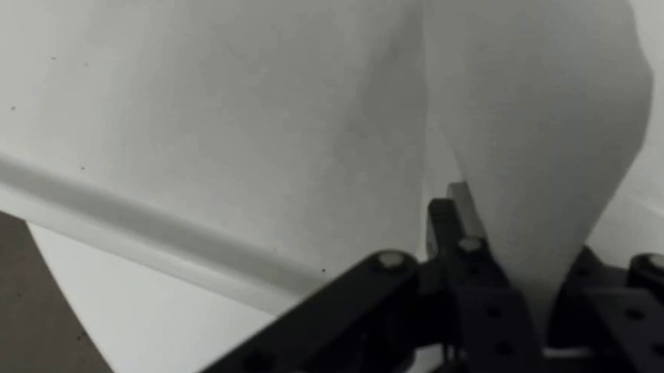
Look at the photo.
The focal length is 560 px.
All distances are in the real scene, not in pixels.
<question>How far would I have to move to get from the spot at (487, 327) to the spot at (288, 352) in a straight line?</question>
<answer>Around 3.4 centimetres.</answer>
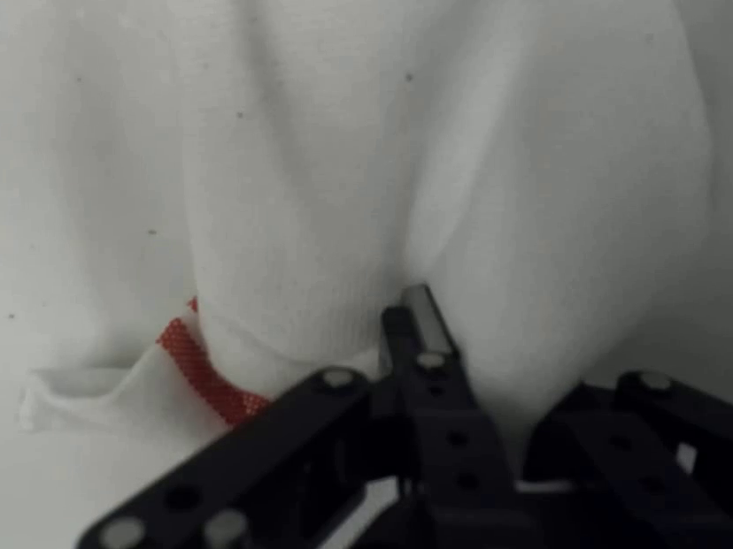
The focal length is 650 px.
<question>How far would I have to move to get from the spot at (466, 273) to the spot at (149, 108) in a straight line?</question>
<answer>Around 9.2 centimetres.</answer>
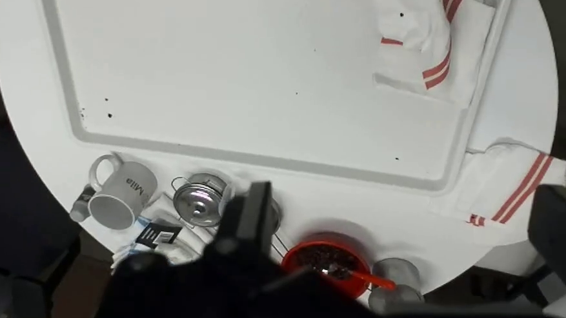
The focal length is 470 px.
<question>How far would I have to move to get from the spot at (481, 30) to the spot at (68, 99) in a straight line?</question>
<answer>Around 64.7 centimetres.</answer>
